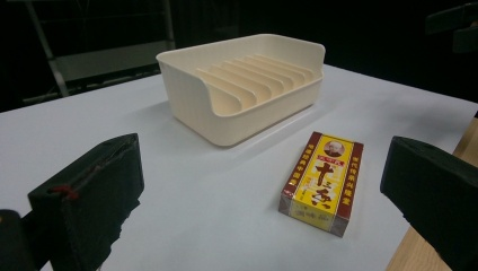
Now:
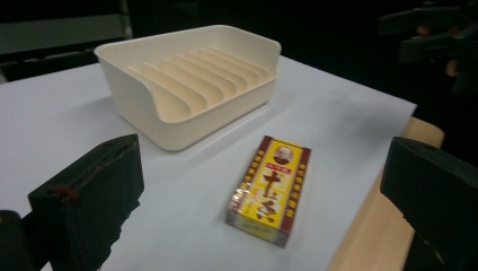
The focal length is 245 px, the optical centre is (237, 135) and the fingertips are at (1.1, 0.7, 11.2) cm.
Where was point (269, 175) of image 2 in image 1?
[321, 166]
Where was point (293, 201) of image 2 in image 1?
[349, 190]
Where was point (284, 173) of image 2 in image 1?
[337, 164]
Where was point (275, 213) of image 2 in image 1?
[331, 201]
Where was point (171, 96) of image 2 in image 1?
[224, 94]
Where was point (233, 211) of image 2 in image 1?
[288, 198]
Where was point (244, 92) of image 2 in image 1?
[291, 90]
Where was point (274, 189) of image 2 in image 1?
[327, 178]
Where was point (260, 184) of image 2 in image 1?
[313, 174]
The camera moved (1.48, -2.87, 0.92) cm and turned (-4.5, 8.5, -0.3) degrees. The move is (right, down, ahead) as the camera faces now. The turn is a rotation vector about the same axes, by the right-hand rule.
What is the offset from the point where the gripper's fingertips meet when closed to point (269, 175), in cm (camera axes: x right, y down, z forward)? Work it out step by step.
Same point in image 1: (321, 166)
Lens distortion: small
With the camera's turn undone = (321, 166) rotated by (4.5, -8.5, 0.3) degrees = (282, 146)
Parallax in y = 146 - 175 = -29 px
Pixels from centre = 146 - 135 = 11 px
Depth = (focal length × move down - pixels from centre × move ahead) / parallax = (245 × (-2.87) - 11 × 0.92) / (-29) = (-703.15 - 10.12) / (-29) = -713.27 / (-29) = 24.6 cm
Right of the camera = (x - centre x) × depth / focal length = (269 - 237) × 24.6 / 245 = 3.2 cm
Down from the camera = (y - centre y) × depth / focal length = (175 - 135) × 24.6 / 245 = 4.0 cm
From the fingertips = (right, down, depth) - fingertips = (3.2, 4.0, 24.6) - (1.1, 0.7, 11.2) = (2.1, 3.3, 13.4) cm
Would closing now pinch that exact spot? no
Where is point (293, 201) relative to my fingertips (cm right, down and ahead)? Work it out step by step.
Same point in image 1: (349, 190)
Lens distortion: small
With the camera's turn undone = (349, 190) rotated by (4.5, -8.5, 0.3) degrees = (306, 168)
Parallax in y = 168 - 201 = -33 px
Pixels from centre = 168 - 135 = 33 px
Depth = (focal length × move down - pixels from centre × move ahead) / parallax = (245 × (-2.87) - 33 × 0.92) / (-33) = (-703.15 - 30.36) / (-33) = -733.51 / (-33) = 22.2 cm
Right of the camera = (x - centre x) × depth / focal length = (293 - 237) × 22.2 / 245 = 5.1 cm
Down from the camera = (y - centre y) × depth / focal length = (201 - 135) × 22.2 / 245 = 6.0 cm
From the fingertips = (right, down, depth) - fingertips = (5.1, 6.0, 22.2) - (1.1, 0.7, 11.2) = (4.0, 5.3, 11.0) cm
Would closing now pinch that exact spot? no
